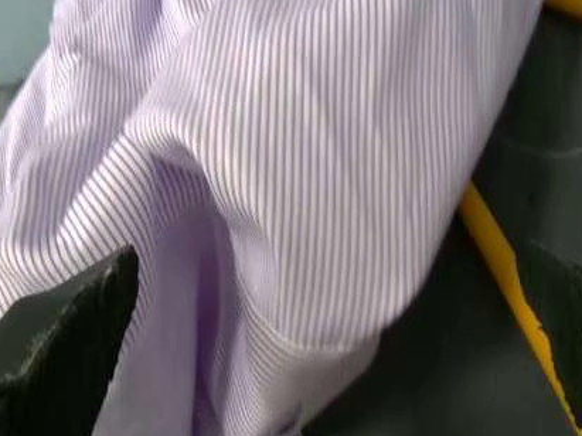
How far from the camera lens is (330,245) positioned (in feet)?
0.423

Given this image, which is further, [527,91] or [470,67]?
[527,91]

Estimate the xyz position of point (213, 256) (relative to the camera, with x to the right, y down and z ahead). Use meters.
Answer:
(-0.026, 0.010, 0.154)

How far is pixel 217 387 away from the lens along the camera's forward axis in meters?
0.161

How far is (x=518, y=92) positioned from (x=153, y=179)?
173 millimetres

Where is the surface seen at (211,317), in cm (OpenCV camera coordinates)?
(-2.8, 2.6, 16.1)

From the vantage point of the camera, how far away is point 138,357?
14.0cm

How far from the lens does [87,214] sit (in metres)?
0.135

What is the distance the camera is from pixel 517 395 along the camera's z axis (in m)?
0.165

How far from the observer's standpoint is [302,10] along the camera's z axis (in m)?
0.134

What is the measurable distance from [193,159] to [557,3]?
0.189 metres

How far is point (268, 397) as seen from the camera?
0.487ft

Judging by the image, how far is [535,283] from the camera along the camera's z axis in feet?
0.385

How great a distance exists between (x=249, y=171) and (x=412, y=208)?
0.048 m

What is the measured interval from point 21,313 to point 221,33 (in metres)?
0.079

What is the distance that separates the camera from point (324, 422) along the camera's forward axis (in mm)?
194

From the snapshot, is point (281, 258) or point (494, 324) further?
point (494, 324)

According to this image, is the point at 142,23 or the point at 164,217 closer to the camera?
the point at 164,217

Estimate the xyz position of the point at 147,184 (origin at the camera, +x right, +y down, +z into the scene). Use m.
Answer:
(-0.043, -0.007, 0.137)

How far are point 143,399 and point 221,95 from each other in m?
0.076

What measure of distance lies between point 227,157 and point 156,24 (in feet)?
0.327
